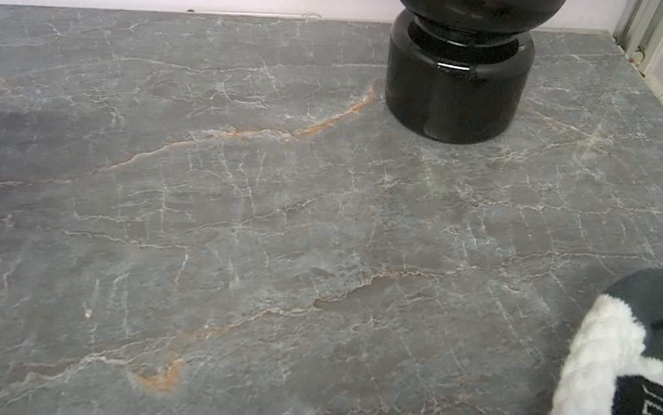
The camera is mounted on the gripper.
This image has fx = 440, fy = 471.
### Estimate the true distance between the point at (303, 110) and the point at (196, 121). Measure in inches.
2.7 in

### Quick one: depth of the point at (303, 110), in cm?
The depth is 30.5 cm.

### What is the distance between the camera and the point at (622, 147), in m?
I'd say 0.281 m.

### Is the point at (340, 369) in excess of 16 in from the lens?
No.

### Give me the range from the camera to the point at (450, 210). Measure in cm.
It's 24.4 cm away.

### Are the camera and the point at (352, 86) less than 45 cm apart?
Yes.

